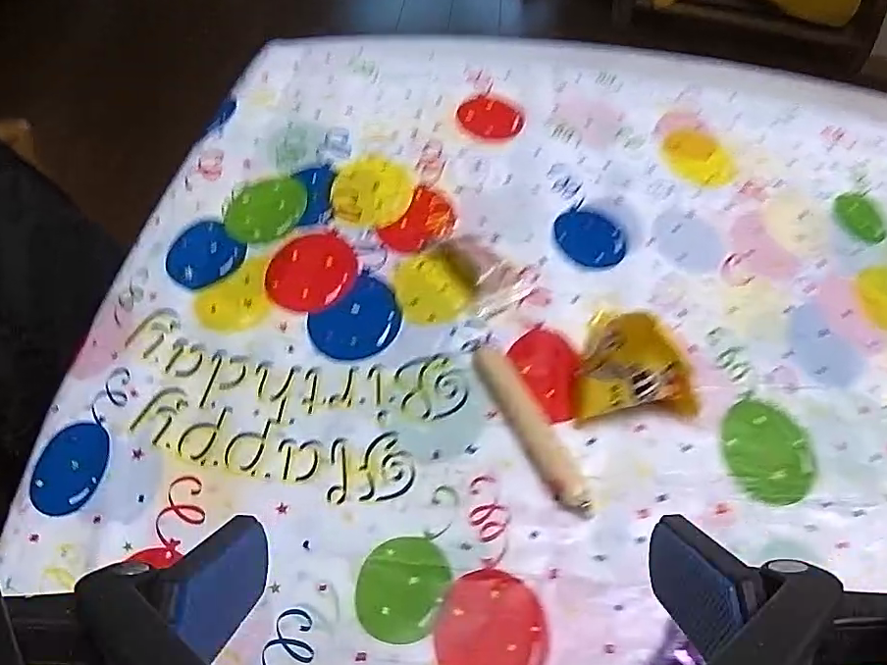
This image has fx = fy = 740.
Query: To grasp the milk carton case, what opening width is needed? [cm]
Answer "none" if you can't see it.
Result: none
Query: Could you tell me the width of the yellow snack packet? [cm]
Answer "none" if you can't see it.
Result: For the yellow snack packet, the width is 4.5 cm.
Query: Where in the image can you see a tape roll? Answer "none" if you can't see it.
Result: none
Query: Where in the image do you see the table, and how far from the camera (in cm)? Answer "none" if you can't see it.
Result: (811, 91), 48.5 cm
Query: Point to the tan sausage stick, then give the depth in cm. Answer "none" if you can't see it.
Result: (534, 432), 29.9 cm
